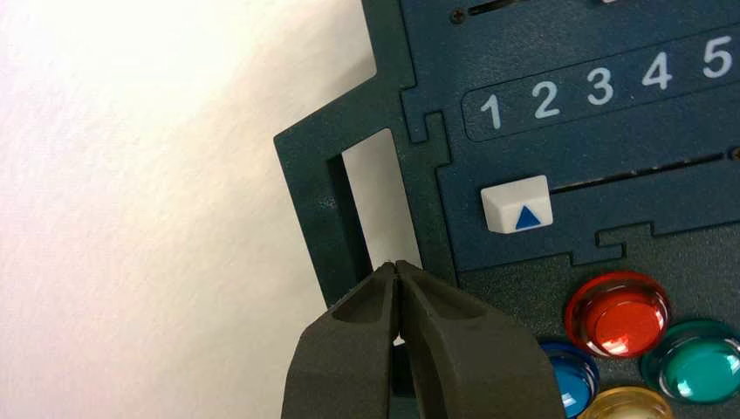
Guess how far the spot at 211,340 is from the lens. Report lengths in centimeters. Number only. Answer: 24.8
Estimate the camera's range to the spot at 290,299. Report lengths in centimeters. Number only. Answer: 23.3
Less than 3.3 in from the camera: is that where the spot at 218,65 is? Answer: no
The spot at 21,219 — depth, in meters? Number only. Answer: 0.229
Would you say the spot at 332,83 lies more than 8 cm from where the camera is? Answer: yes
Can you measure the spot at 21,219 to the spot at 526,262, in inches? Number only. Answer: 11.3
